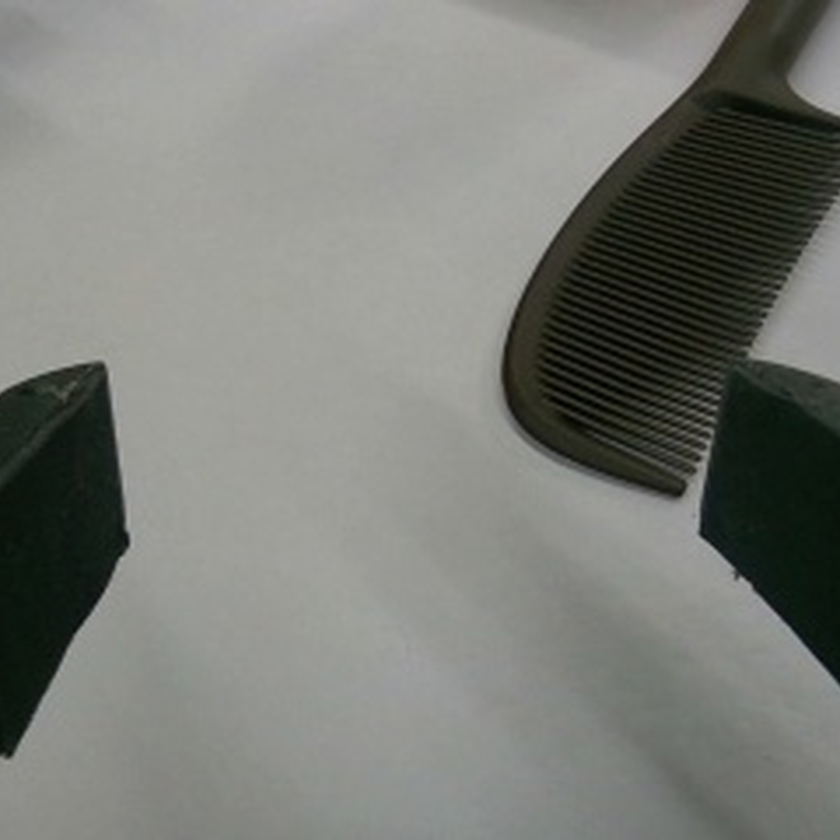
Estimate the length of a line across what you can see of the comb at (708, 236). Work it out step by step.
Real size ≈ 4.9 cm
Edges: (601, 178), (785, 278)
Size in the image = √((785 − 601)² + (278 − 178)²) = 209 px
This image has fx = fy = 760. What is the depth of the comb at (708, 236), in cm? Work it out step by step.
Distance = focal length × real size ÷ size in the image = 760 × 4.9 ÷ 209 = 17.8 cm
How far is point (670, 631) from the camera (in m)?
0.135
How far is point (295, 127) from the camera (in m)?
0.253
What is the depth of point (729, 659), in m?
0.130
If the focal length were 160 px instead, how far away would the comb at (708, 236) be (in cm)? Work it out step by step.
Distance = focal length × real size ÷ size in the image = 160 × 4.9 ÷ 209 = 3.8 cm
